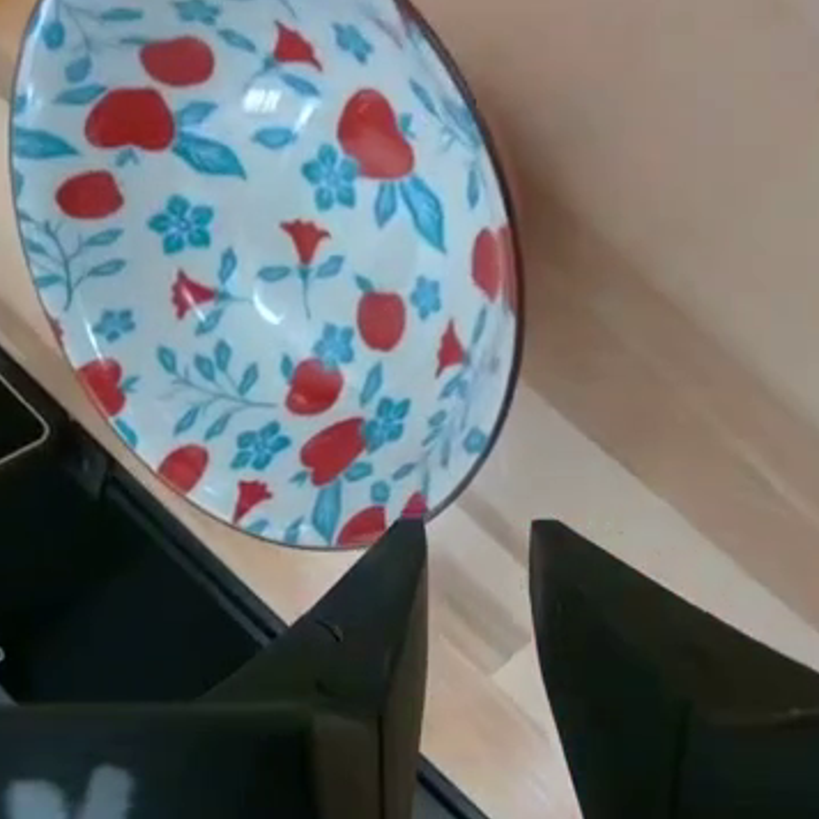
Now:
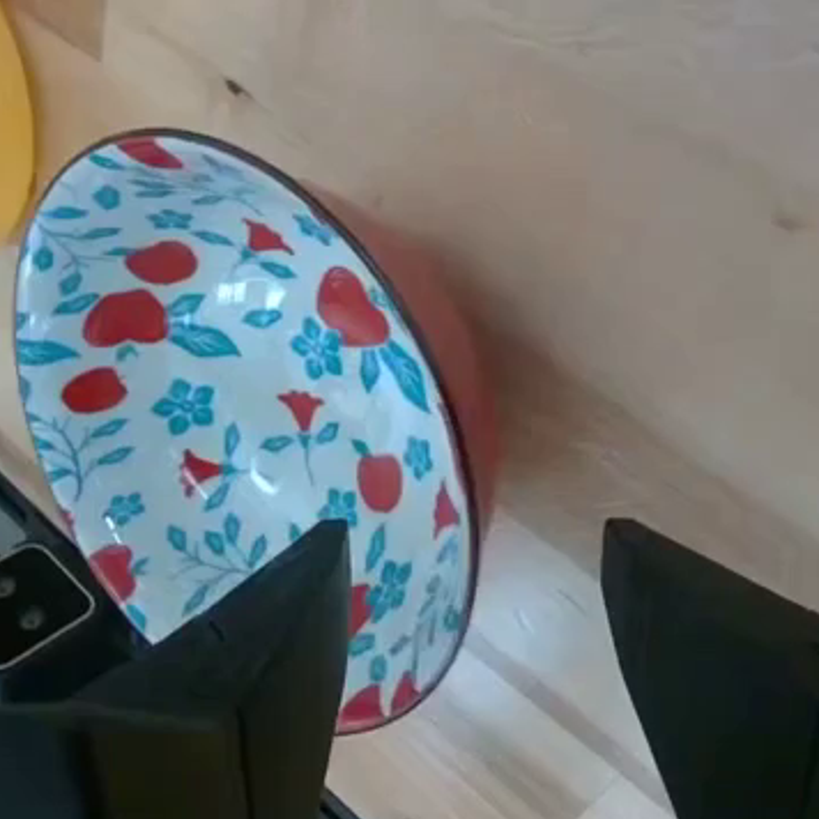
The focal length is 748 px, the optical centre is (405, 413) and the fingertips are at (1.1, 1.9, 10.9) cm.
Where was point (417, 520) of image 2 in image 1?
[419, 358]
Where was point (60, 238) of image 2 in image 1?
[77, 13]
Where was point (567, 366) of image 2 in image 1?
[588, 222]
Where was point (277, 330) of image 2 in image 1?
[289, 152]
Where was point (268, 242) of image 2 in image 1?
[296, 53]
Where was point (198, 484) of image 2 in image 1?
[194, 306]
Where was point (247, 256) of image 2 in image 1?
[269, 66]
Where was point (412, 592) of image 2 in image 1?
[412, 426]
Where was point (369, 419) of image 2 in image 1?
[376, 256]
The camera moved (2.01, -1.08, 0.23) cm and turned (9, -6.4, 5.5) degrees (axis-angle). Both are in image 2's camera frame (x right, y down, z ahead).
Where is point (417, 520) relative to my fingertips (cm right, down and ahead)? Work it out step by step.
Same point in image 1: (419, 358)
Lens distortion: small
With the camera's turn undone = (419, 358) rotated by (-9, 6.4, -5.5) degrees = (503, 471)
Disparity in x = 503 - 417 = 86 px
Pixels from centre = 503 - 405 = 98 px
Depth = (focal length * move right - pixels from centre * move ahead) / disparity = (748 * 2.01 - 98 * 0.23) / 86 = (1503.48 - 22.54) / 86 = 1480.94 / 86 = 17.2 cm
Right of the camera = (x - centre x) * depth / focal length = (417 - 405) * 17.2 / 748 = 0.3 cm
Down from the camera = (y - centre y) * depth / focal length = (520 - 413) * 17.2 / 748 = 2.5 cm
From the fingertips = (right, down, depth) - fingertips = (0.3, 2.5, 17.2) - (1.1, 1.9, 10.9) = (-0.8, 0.6, 6.3) cm
Between the fingers? no
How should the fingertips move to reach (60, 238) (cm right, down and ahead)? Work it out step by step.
Same point in image 1: (77, 13)
Lens distortion: small
With the camera's turn undone = (77, 13) rotated by (-9, 6.4, -5.5) degrees = (162, 191)
Disparity in x = 162 - 60 = 102 px
Pixels from centre = 162 - 405 = -243 px
Depth = (focal length * move right - pixels from centre * move ahead) / disparity = (748 * 2.01 - (-243) * 0.23) / 102 = (1503.48 - (-55.89)) / 102 = 1559.37 / 102 = 15.3 cm
Right of the camera = (x - centre x) * depth / focal length = (60 - 405) * 15.3 / 748 = -7.1 cm
Down from the camera = (y - centre y) * depth / focal length = (238 - 413) * 15.3 / 748 = -3.6 cm
From the fingertips = (right, down, depth) - fingertips = (-7.1, -3.6, 15.3) - (1.1, 1.9, 10.9) = (-8.2, -5.5, 4.4) cm
Between the fingers? no
